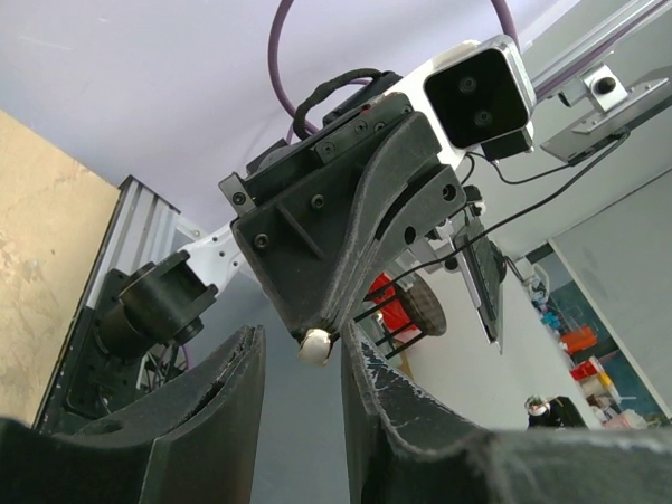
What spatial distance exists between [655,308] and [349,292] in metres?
2.930

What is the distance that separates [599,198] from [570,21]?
93.32 inches

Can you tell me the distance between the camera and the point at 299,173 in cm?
22.8

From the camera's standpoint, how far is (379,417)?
3.01 inches

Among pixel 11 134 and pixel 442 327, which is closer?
pixel 11 134

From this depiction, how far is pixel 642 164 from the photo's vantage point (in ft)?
8.905

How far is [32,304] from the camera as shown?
504 mm

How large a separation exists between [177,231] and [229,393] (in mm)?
727

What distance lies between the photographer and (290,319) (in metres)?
0.154

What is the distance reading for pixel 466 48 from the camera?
23.6cm

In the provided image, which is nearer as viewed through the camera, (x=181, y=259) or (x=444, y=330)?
(x=181, y=259)

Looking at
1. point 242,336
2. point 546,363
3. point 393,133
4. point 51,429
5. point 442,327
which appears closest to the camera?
point 242,336

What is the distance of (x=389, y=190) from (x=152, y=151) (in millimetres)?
630

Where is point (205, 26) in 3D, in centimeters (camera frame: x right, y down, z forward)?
(-17.5, -30.1, 63.4)

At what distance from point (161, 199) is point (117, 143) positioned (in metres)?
0.113

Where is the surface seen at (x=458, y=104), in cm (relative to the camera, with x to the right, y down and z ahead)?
(6.1, -7.3, 24.0)

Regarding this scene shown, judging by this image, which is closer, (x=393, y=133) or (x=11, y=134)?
(x=393, y=133)

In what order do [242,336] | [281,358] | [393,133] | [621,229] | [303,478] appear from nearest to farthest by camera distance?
[242,336]
[393,133]
[303,478]
[281,358]
[621,229]

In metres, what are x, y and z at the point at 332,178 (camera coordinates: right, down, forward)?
(-0.002, -0.033, 0.213)

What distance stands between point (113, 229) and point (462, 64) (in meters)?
0.572

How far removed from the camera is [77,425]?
0.466m

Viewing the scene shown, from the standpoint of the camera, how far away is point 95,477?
44mm

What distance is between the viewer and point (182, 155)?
2.471 feet
